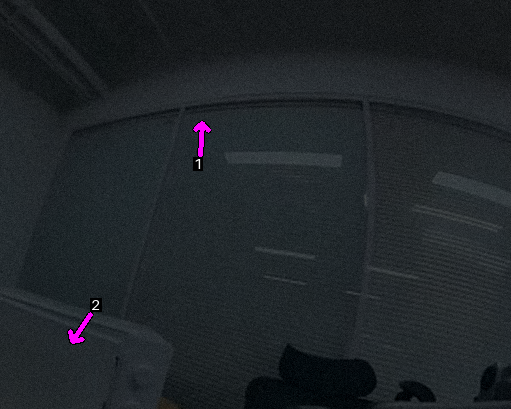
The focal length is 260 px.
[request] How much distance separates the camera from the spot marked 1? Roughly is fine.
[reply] Approximately 169 cm.
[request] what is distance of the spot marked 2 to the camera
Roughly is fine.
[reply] Approximately 27 cm.
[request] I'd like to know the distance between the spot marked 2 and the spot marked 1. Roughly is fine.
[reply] Approximately 159 cm.
